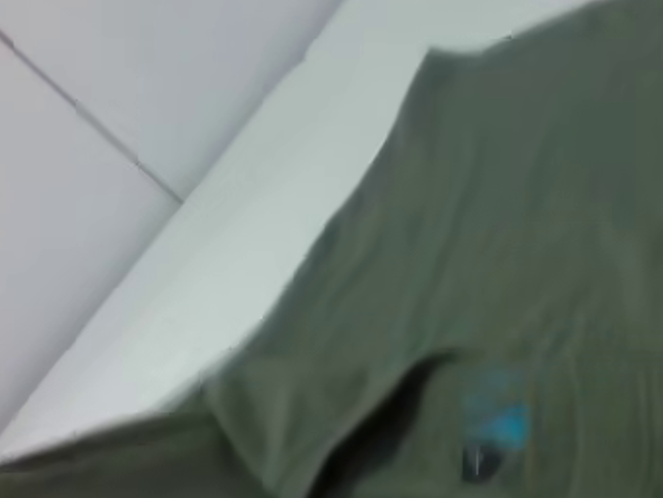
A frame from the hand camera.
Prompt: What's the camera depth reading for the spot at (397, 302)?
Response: 54.6 centimetres or so.

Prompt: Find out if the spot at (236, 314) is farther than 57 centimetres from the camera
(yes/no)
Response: yes

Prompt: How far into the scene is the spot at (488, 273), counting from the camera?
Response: 50.2 centimetres from the camera.

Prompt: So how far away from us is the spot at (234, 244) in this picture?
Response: 83.3 centimetres.

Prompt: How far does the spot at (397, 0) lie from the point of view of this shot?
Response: I'd say 94.7 centimetres.

